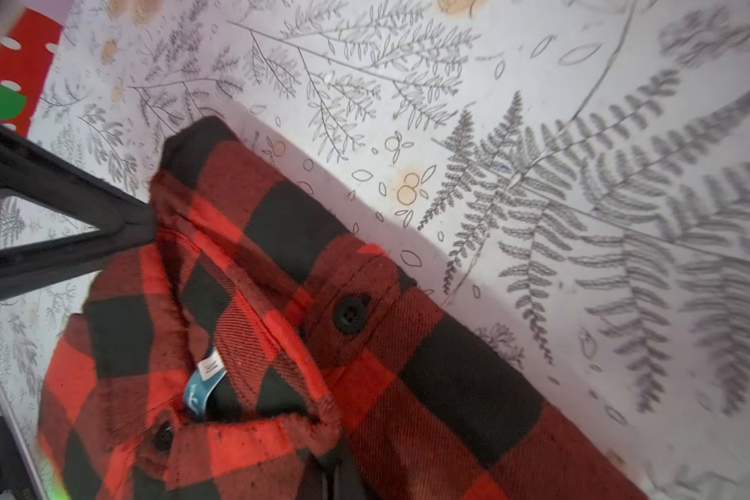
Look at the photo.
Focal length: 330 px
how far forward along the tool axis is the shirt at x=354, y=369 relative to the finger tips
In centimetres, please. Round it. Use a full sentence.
Moving straight along its axis, the tool tip reaches the level of the shirt at x=354, y=369 after 3 centimetres.
